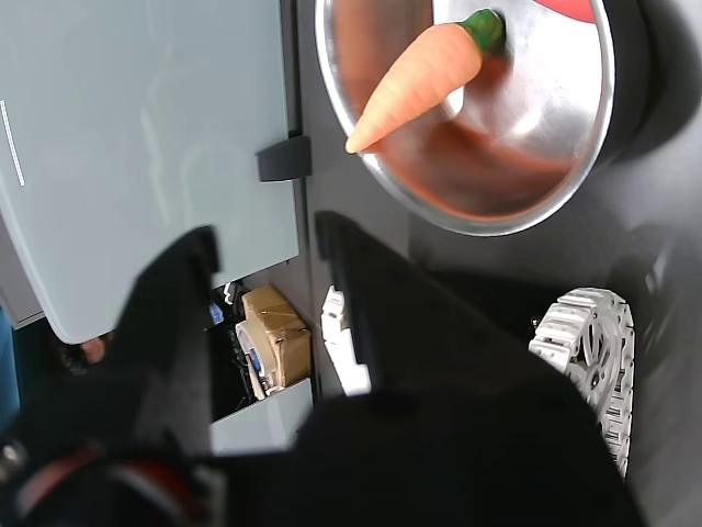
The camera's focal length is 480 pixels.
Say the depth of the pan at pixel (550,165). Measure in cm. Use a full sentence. The pan at pixel (550,165) appears at a camera distance of 28.7 cm.
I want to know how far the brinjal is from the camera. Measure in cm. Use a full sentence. This photo doesn't show any brinjal.
